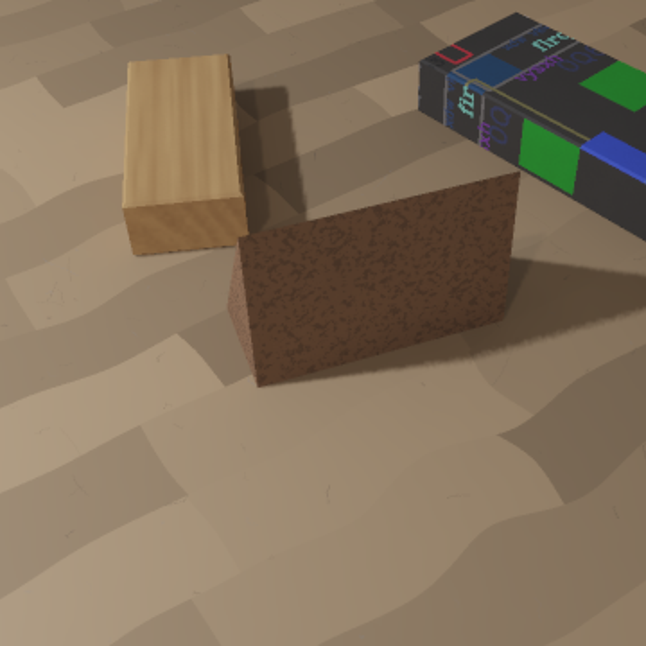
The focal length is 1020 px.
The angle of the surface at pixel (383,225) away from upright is 0°.
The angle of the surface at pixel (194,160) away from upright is 90°.
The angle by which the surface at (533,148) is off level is 90°.
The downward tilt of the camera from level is 45°.
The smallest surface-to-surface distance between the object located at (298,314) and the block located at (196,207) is 1in.
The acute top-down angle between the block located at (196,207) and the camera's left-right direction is 83°.
